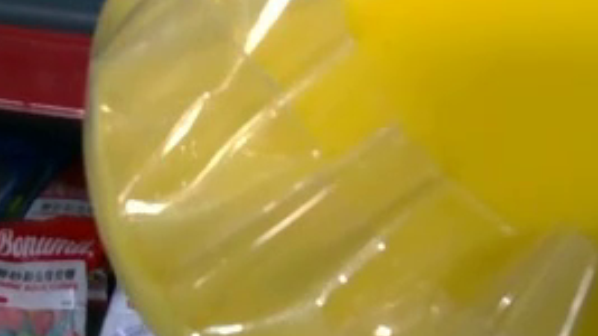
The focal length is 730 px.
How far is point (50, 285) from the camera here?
75.4cm

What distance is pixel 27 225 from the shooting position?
2.646 feet

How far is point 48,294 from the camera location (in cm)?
75.0

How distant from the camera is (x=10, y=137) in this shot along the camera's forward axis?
89.9 centimetres

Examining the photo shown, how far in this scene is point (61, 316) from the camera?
740 mm

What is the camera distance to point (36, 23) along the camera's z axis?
15.08 inches

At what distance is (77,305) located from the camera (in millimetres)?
742

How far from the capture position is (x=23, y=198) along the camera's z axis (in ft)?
2.80

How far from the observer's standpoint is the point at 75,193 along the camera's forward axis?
0.85m
